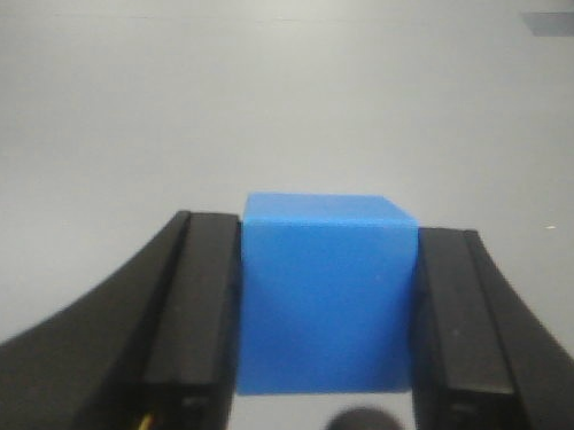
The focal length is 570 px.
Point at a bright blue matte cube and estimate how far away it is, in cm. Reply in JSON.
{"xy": [326, 296], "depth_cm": 11.1}
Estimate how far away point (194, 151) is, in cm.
142.6
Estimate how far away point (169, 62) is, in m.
1.658
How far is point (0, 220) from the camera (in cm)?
123.0
